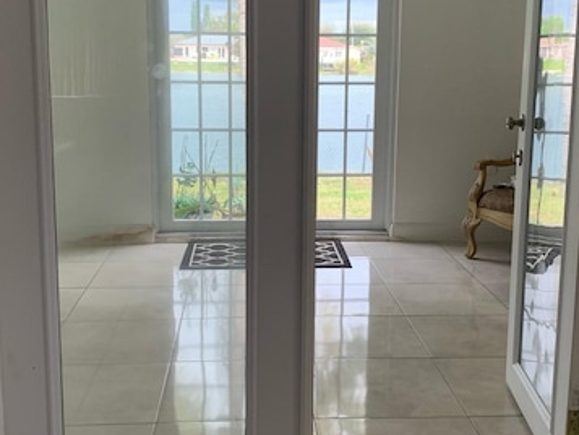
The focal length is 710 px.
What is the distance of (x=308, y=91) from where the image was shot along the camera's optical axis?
1.87 metres

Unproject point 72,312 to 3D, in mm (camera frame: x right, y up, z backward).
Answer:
(-622, -270, -2056)

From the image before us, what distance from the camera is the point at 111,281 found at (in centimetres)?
209

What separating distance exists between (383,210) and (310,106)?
3635 millimetres

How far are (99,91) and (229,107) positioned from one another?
36 centimetres

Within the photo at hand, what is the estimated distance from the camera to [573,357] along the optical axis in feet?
7.19

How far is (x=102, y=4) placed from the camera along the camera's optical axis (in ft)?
6.16

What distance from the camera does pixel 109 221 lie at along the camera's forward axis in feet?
6.75

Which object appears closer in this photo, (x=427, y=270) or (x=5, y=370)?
(x=5, y=370)

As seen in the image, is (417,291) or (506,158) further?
(506,158)

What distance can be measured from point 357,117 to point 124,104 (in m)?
3.53

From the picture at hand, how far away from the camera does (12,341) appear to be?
2.00 m

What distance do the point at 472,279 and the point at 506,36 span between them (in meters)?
1.86

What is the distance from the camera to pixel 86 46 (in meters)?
1.89

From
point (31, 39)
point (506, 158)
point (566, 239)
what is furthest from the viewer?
point (506, 158)

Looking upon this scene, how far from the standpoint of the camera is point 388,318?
3.75m

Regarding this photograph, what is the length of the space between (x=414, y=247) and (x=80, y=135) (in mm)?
3577

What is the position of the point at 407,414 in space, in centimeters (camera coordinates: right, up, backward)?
(46, -76, -278)

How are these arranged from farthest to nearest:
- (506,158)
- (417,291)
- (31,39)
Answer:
(506,158), (417,291), (31,39)

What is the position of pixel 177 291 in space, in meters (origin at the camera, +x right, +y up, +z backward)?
(-0.33, -0.22, -2.11)

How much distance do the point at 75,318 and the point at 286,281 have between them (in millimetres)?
618

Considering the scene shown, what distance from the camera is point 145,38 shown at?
1.90 m

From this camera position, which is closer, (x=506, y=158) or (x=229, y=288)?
(x=229, y=288)
